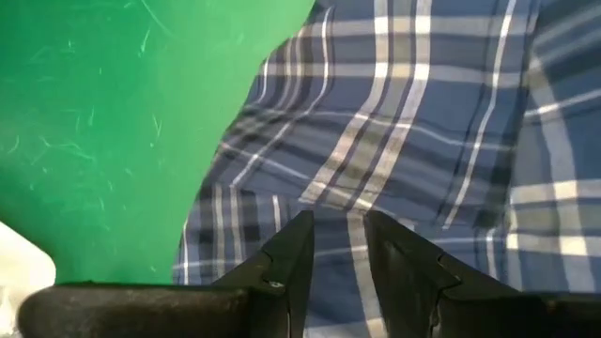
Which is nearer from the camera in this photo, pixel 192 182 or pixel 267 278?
pixel 267 278

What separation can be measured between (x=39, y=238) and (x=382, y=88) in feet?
0.851

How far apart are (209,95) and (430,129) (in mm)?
144

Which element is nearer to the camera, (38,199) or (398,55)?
(398,55)

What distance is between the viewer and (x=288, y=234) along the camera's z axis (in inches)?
3.30

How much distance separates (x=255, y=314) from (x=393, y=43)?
10.9 centimetres

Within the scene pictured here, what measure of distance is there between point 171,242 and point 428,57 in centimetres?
19.1

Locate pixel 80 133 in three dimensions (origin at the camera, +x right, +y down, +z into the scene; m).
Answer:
(-0.156, -0.027, 0.211)

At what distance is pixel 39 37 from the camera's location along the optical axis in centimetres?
20.8

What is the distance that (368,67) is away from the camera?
0.121 m

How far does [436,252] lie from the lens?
2.86 inches

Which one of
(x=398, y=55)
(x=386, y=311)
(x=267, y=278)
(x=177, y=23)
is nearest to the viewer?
(x=267, y=278)

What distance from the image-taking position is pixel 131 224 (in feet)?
0.695

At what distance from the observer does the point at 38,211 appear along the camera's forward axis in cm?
21.9

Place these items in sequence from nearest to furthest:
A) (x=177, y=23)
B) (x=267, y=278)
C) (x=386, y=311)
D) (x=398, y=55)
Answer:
(x=267, y=278) < (x=386, y=311) < (x=398, y=55) < (x=177, y=23)

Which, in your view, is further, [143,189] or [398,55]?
[143,189]

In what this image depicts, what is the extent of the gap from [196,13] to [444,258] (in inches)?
8.00

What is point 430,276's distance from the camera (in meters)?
0.061

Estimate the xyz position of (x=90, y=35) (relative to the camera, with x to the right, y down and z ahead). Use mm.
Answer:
(-144, -93, 204)

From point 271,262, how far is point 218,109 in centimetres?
15.4

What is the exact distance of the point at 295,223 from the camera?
0.091 metres

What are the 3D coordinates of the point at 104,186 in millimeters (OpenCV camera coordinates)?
(-140, 10, 213)

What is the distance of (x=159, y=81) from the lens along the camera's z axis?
0.202m
